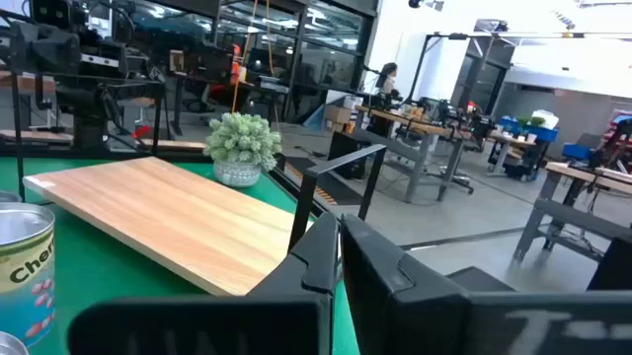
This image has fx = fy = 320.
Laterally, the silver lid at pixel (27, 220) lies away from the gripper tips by 0.225 m to the left.
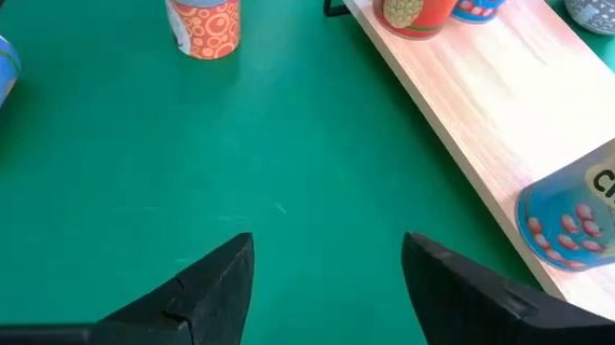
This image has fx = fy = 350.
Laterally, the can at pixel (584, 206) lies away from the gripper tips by 0.148 m to the right.
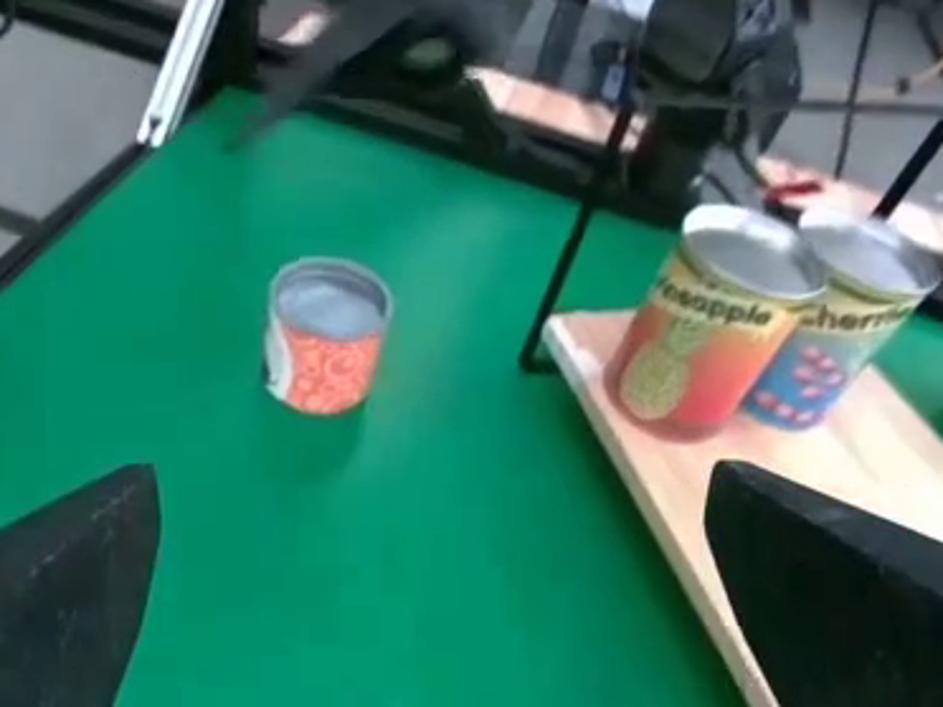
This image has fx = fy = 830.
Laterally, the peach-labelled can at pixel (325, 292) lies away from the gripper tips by 0.037 m to the left.
